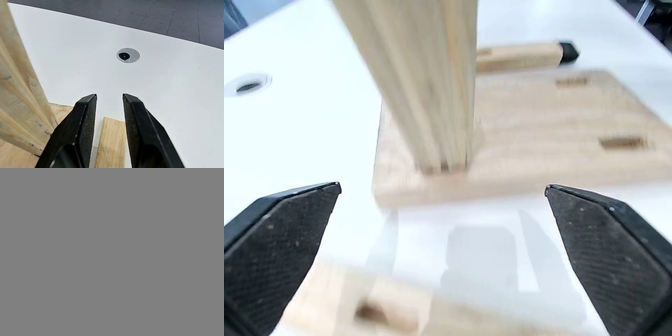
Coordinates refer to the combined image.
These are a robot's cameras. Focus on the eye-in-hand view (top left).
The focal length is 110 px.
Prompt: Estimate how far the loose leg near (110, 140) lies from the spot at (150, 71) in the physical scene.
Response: 17.9 centimeters.

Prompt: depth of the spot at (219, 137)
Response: 16.0 centimeters.

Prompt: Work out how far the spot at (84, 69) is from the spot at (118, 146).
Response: 18.0 centimeters.

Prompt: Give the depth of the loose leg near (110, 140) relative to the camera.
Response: 13.0 centimeters.

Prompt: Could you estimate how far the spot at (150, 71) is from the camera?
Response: 24.3 centimeters.

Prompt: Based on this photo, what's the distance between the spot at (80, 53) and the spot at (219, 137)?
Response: 32.1 centimeters.

